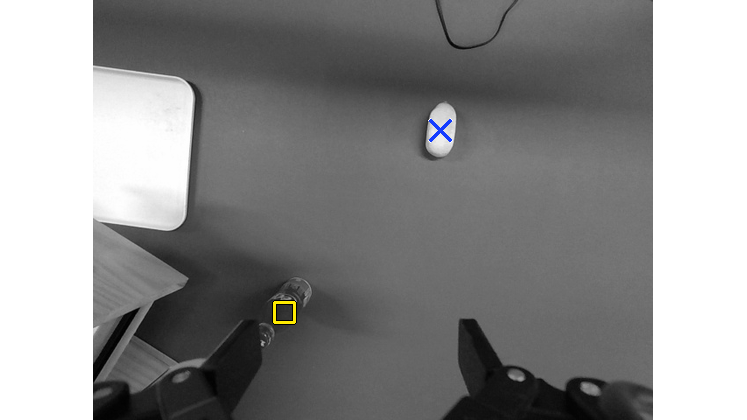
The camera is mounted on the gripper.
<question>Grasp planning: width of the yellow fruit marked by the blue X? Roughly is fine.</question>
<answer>0.05 m.</answer>
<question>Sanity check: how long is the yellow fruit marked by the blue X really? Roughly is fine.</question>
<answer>0.09 m.</answer>
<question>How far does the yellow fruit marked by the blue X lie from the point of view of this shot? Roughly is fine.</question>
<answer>0.54 m.</answer>
